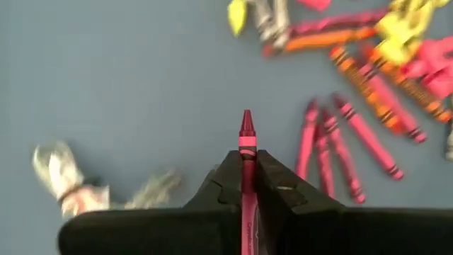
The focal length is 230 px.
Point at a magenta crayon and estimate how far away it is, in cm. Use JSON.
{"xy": [356, 121], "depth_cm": 19.1}
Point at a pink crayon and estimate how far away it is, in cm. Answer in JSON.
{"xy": [306, 147], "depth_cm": 19.7}
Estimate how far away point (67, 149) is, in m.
0.222
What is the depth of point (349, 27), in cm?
18.7
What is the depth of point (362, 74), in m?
0.187
